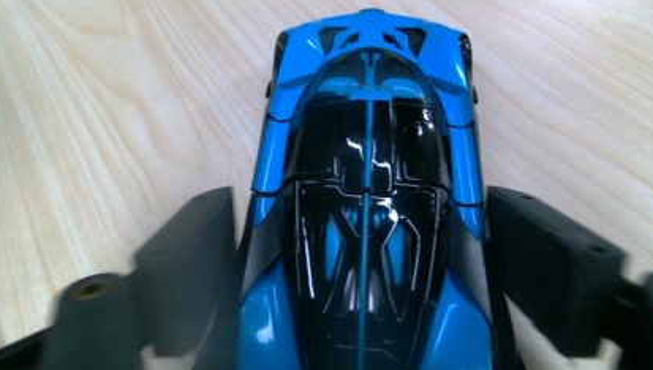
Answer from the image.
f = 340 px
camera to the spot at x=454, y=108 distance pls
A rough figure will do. roughly 9 centimetres
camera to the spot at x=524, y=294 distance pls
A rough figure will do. roughly 7 centimetres
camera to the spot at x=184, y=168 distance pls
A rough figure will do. roughly 13 centimetres
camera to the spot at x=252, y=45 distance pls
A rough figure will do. roughly 16 centimetres
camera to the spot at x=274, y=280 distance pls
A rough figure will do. roughly 7 centimetres
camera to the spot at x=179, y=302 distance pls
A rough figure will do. roughly 6 centimetres
